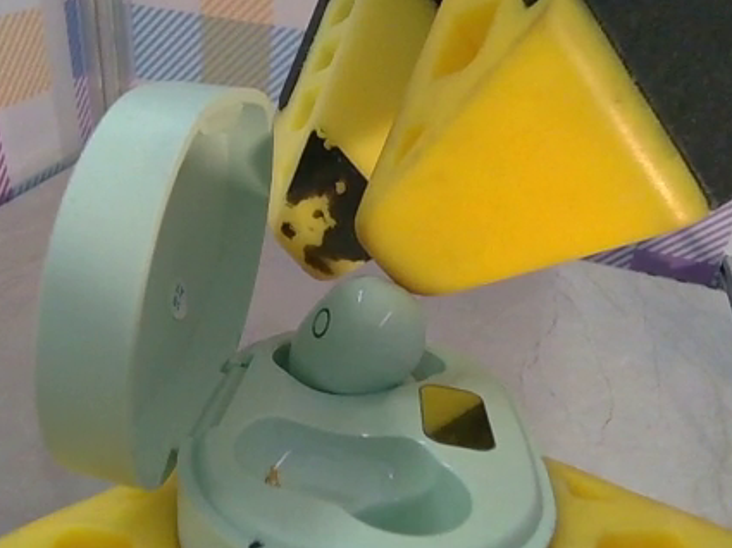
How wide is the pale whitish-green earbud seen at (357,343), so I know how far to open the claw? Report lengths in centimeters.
1.7
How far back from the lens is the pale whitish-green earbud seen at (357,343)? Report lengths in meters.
0.085
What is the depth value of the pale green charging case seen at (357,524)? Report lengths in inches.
2.3
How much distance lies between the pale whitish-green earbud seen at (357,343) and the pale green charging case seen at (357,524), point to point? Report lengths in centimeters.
2.9
